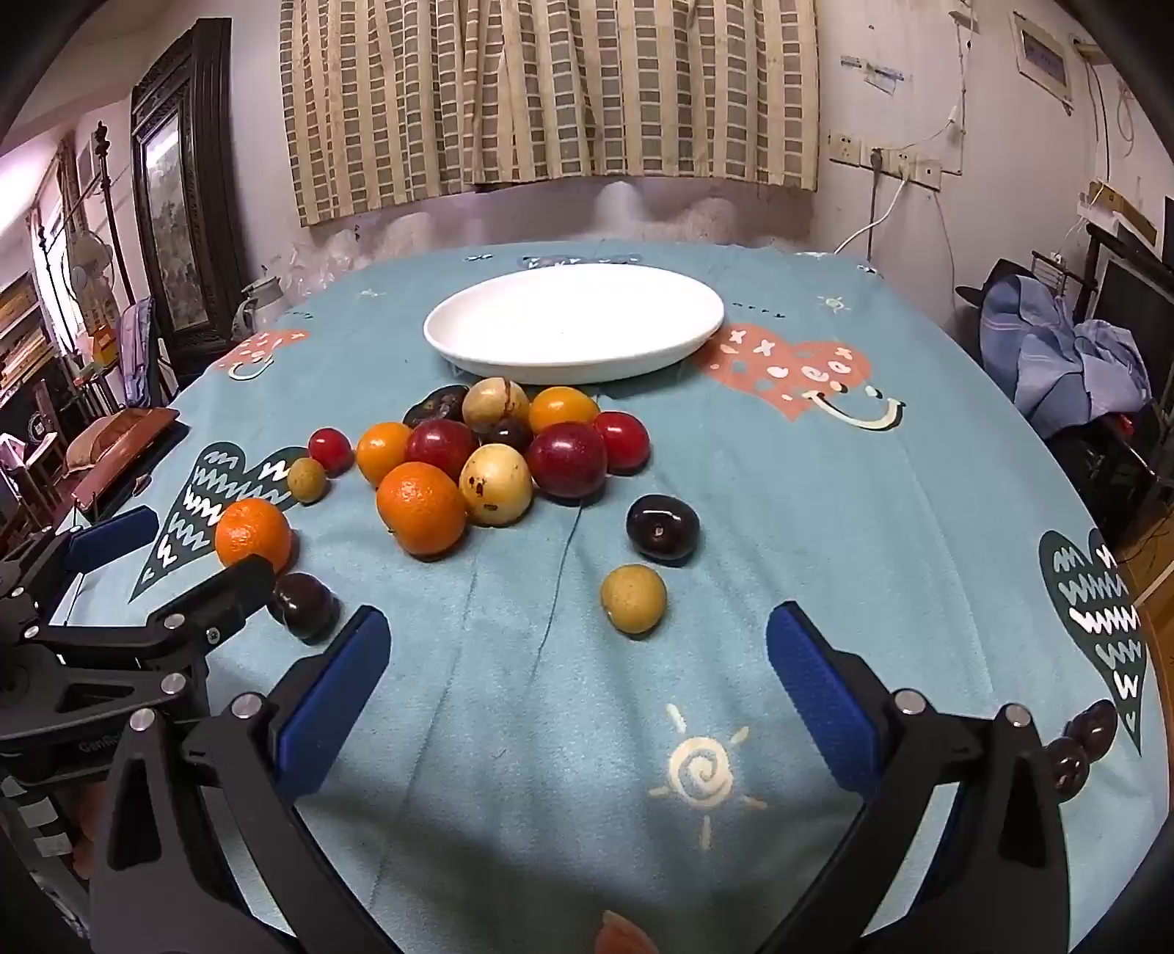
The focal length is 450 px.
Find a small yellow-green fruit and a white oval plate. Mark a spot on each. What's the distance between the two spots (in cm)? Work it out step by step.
Small yellow-green fruit: at (633, 594), depth ≈ 16.4 cm
White oval plate: at (560, 323), depth ≈ 40.2 cm
Difference across the image ≈ 19.3 cm
Depth difference = 40.2 − 16.4 = 23.8 cm
Total distance = √(difference across the image² + depth difference²) = √(19.3² + 23.8²) = 30.6 cm
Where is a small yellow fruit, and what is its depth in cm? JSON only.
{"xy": [307, 475], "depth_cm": 23.7}
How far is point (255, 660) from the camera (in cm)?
15.9
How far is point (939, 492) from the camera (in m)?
0.201
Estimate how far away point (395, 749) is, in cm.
13.3
